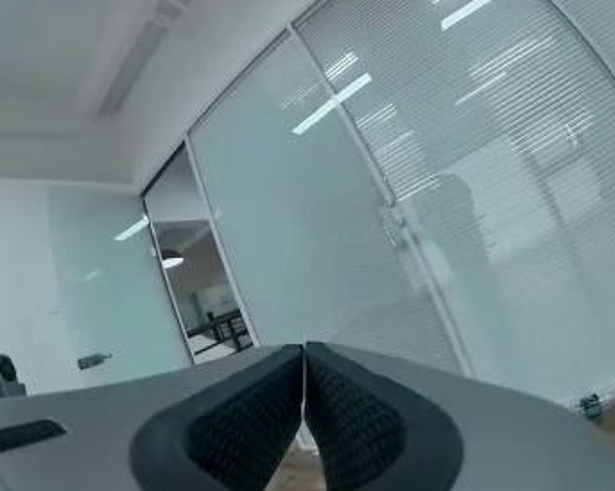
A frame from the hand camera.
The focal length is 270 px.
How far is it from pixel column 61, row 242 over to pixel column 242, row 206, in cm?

~158 cm

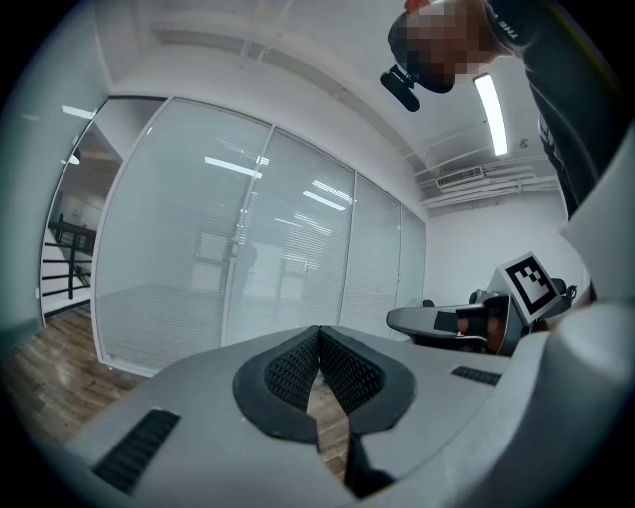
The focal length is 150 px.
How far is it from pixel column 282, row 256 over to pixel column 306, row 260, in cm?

~22 cm

